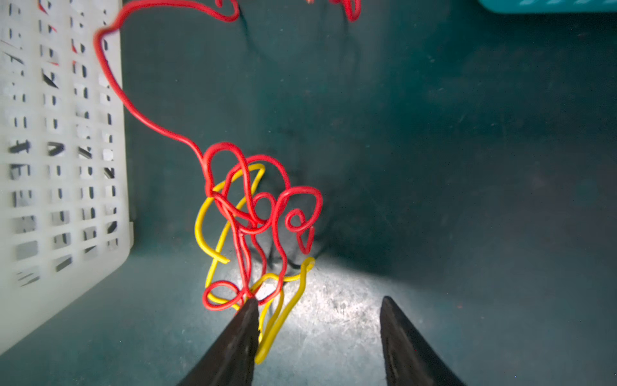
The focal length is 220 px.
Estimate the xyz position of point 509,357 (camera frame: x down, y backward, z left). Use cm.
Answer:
(8.8, -11.8, -10.3)

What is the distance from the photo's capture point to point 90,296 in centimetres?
16.7

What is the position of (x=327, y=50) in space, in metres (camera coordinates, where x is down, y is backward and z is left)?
(-0.074, -0.127, -0.005)

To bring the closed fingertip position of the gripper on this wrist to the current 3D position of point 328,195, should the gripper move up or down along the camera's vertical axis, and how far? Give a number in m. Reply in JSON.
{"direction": "up", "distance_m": 0.046}

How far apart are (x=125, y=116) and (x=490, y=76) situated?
0.752 ft

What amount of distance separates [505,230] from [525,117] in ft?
0.18

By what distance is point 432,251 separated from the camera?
0.12 meters

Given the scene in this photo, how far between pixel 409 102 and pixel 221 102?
0.379 ft

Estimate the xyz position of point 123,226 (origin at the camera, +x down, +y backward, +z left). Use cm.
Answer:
(2.5, -14.2, 12.9)

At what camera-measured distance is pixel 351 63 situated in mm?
125

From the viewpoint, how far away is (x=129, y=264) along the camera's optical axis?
0.522ft

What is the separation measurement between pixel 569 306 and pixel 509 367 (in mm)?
44

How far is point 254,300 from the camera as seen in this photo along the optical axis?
0.311 ft

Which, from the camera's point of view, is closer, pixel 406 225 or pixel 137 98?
pixel 406 225

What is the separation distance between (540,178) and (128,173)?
0.25m

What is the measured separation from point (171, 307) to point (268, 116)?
0.14 m

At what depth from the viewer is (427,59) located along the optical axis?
11.9cm

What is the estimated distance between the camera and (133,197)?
0.509 ft

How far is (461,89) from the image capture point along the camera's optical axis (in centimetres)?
11.6

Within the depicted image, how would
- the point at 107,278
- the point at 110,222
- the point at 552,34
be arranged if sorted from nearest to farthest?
1. the point at 552,34
2. the point at 110,222
3. the point at 107,278

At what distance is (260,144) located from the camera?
0.14m

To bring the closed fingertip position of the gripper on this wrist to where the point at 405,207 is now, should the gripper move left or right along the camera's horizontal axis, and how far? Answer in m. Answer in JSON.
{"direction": "right", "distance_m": 0.050}

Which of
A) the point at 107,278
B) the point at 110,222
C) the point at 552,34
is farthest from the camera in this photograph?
the point at 107,278

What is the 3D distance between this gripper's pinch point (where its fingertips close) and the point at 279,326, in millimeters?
45

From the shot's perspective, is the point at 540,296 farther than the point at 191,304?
No

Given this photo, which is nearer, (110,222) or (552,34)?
(552,34)

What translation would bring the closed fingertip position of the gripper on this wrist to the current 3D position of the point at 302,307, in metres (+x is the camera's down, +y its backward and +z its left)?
(0.022, -0.043, 0.010)
